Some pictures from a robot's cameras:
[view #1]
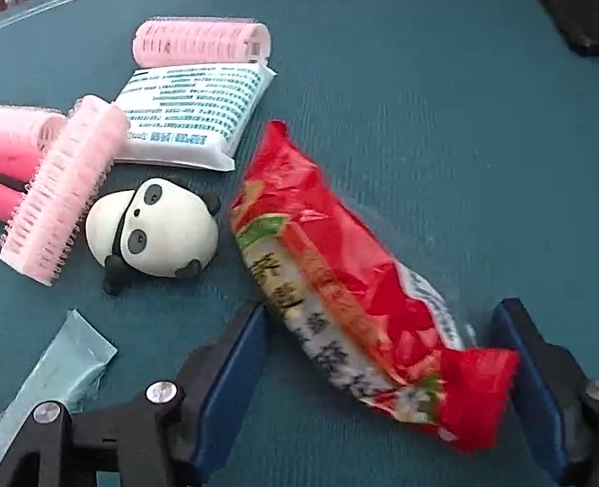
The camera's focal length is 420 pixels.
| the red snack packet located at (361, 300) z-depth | 0.104m |
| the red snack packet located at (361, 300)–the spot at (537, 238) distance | 0.072m |
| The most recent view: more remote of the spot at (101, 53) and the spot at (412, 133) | The spot at (101, 53) |
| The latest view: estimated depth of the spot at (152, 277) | 0.149m |
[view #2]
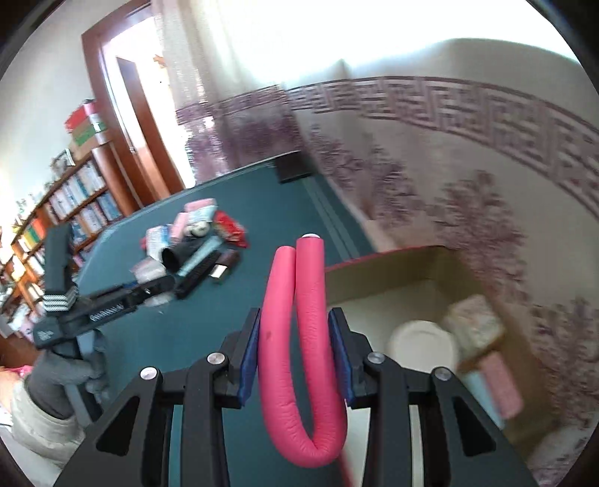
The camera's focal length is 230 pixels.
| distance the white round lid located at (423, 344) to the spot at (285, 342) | 0.148m |
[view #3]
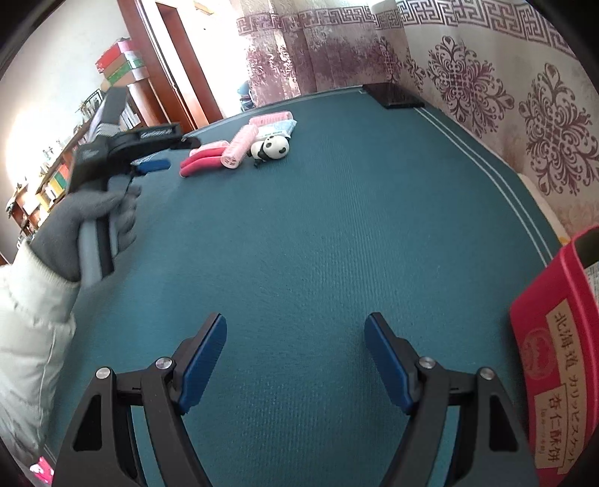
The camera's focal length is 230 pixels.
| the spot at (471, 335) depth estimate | 0.100m |
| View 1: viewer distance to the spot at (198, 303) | 0.140m |
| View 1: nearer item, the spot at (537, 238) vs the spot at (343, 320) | The spot at (343, 320) |
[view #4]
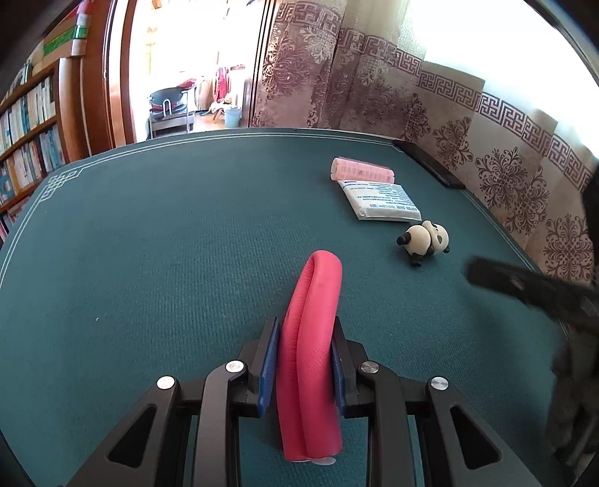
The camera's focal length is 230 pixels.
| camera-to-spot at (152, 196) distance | 0.185m |
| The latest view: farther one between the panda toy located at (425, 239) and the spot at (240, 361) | The panda toy located at (425, 239) |
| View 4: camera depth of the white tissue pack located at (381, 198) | 0.211m |
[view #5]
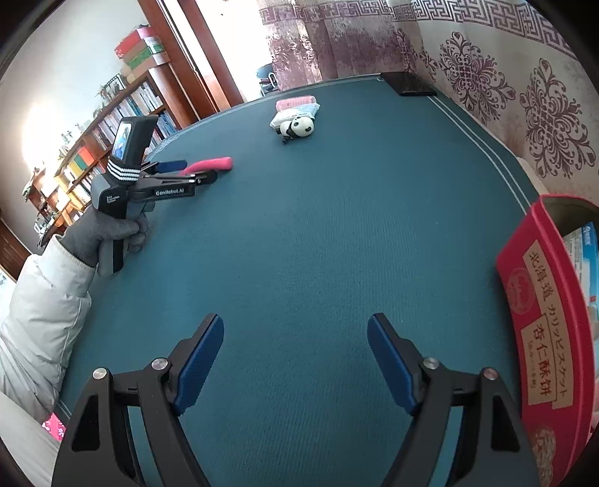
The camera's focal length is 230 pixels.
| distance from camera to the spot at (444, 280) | 0.136m |
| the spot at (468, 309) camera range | 0.118m |
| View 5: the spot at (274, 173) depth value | 0.269m |
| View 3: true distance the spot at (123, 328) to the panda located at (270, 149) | 0.260m |
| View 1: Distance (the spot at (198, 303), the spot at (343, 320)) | 0.058m |
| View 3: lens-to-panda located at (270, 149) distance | 0.257m |
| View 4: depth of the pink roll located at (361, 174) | 0.230m |
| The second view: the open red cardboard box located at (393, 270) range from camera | 0.234m |
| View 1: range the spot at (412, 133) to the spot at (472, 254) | 0.058m |
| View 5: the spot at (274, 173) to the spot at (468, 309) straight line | 0.248m |
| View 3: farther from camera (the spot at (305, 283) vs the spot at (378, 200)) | The spot at (378, 200) |
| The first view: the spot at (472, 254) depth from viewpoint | 0.131m |
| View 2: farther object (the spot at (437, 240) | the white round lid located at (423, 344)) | The spot at (437, 240) |
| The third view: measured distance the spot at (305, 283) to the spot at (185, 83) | 1.626m |
